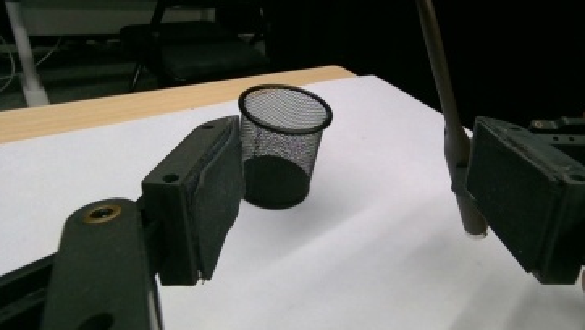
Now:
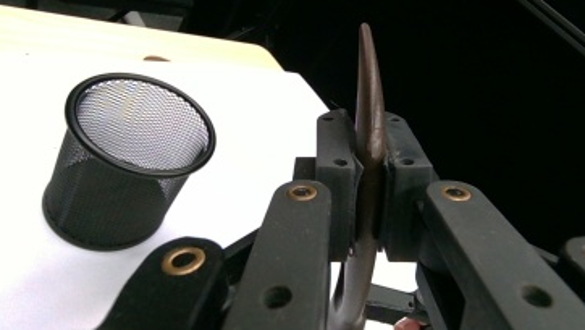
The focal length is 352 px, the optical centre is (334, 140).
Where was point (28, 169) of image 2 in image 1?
hidden
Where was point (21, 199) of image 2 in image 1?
hidden
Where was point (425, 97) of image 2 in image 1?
[500, 63]
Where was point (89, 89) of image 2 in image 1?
[247, 98]
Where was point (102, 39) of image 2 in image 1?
[227, 91]
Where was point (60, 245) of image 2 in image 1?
[254, 209]
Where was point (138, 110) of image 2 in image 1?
[275, 109]
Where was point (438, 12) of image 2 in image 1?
out of view
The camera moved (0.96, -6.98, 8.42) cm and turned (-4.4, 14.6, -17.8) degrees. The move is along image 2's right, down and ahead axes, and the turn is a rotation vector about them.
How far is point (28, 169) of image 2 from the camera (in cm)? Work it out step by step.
Same point in image 1: hidden, so can't triangulate
Depth: about 25.8 cm
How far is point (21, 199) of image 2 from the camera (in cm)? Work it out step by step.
Same point in image 1: hidden, so can't triangulate
Depth: about 24.3 cm
